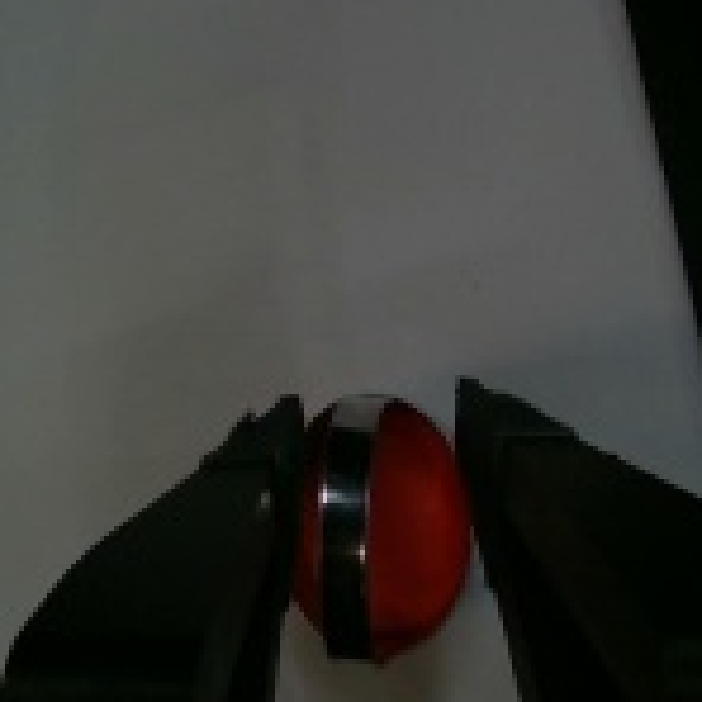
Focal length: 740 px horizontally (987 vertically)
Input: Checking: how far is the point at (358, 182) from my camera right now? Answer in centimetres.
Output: 23.9
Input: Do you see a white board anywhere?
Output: Yes
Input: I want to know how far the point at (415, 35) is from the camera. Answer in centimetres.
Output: 24.1
